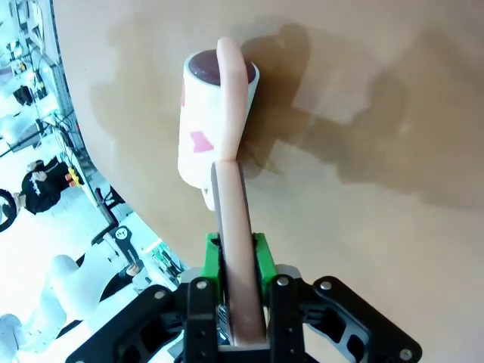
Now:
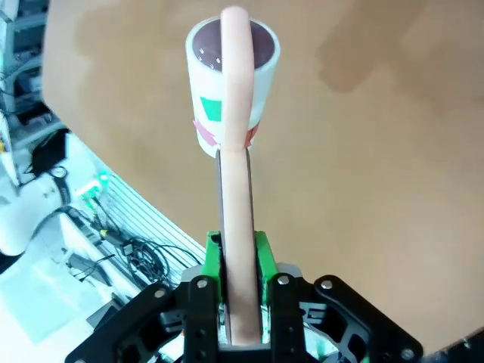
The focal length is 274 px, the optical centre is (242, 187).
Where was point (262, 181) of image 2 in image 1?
hidden
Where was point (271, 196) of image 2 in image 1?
hidden
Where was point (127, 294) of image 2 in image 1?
hidden
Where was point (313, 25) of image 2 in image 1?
[378, 134]
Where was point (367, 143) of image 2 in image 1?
[454, 315]
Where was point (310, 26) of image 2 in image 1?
[373, 135]
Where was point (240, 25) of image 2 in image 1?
moved
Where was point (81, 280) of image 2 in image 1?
hidden
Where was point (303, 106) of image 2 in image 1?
[366, 259]
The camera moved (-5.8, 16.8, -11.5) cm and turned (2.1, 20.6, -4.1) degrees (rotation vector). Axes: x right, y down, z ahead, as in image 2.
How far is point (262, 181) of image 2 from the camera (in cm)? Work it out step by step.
Match in image 1: hidden, so can't triangulate
Estimated depth ≈ 40.4 cm
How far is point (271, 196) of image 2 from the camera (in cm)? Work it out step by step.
Match in image 1: hidden, so can't triangulate
Estimated depth ≈ 40.9 cm
